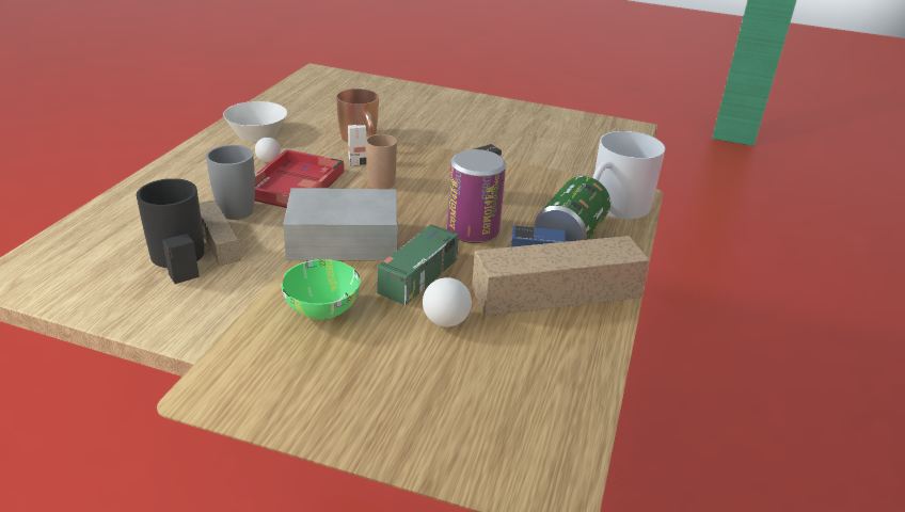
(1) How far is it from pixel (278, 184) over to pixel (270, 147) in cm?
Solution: 7.9
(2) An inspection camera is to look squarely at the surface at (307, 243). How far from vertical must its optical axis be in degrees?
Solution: 90
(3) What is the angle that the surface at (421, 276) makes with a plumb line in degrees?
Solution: 0
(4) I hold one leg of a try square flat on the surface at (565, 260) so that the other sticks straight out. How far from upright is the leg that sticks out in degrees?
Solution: 0
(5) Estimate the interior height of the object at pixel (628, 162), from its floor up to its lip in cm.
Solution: 9.7
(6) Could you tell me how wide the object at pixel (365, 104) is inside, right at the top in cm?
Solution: 6.7
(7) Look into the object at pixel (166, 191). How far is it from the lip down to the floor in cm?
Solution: 8.7
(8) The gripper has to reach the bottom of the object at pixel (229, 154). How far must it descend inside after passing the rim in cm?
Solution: 8.1
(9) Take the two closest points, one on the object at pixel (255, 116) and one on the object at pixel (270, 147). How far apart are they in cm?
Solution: 3.8
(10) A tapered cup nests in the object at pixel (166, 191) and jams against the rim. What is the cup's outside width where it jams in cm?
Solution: 6.4
